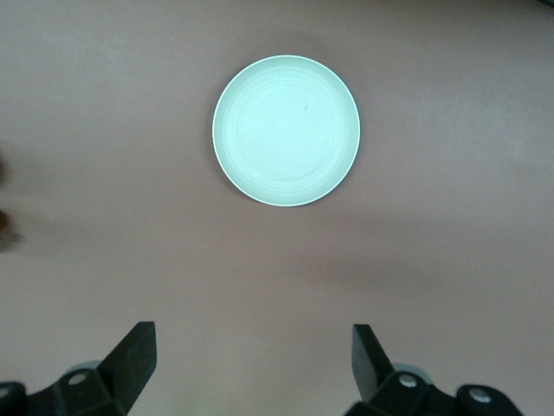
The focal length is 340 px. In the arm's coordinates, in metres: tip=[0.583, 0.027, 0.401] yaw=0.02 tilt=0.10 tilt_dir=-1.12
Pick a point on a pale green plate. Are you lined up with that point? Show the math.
Pale green plate: at (286, 132)
Going straight down, the gripper lands at: (259, 197)
Offset right in the picture: about 0.043 m
Offset up in the picture: about 0.102 m
Picture right, in the arm's axes = (cos(yaw), sin(yaw)) = (cos(0.02), sin(0.02)) = (1.000, 0.020)
Picture up, in the arm's axes = (-sin(yaw), cos(yaw)) = (-0.020, 1.000)
Move = offset right * picture right + offset up * picture up = 0.043 * (1.000, 0.020) + 0.102 * (-0.020, 1.000) = (0.041, 0.103) m
Goal = tip + move = (0.583, 0.027) + (0.041, 0.103) = (0.624, 0.130) m
Length of the move = sqrt(0.041^2 + 0.103^2) = 0.111 m
Lined up (within 0.02 m)? 0.111 >= 0.02, so no
